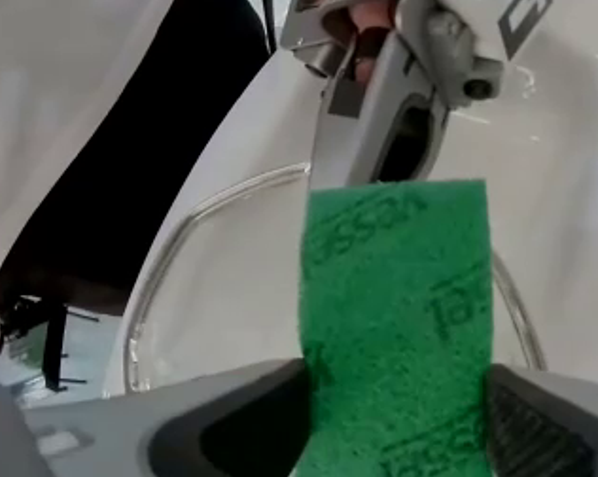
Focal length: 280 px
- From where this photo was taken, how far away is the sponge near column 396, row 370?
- 7.9 centimetres
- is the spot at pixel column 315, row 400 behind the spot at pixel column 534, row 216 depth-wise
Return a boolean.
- false
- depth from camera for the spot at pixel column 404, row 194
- 8.8 centimetres
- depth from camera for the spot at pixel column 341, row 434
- 8.4 centimetres
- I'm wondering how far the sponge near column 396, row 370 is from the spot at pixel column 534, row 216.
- 12.3 centimetres
